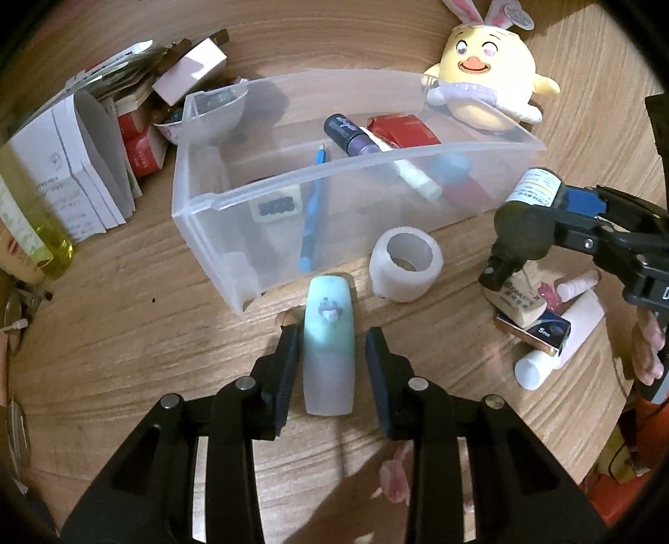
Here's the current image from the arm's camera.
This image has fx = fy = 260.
point x=237, y=75 vs point x=402, y=375 closest:
Point x=402, y=375.
point x=268, y=414 depth:
6.8 cm.
measured distance point x=265, y=397 to point x=195, y=367:
7.0 cm.
point x=265, y=397 observed depth:
7.3 cm.
depth of point x=195, y=367:
11.7 cm.
point x=338, y=314 depth:
12.3 cm.
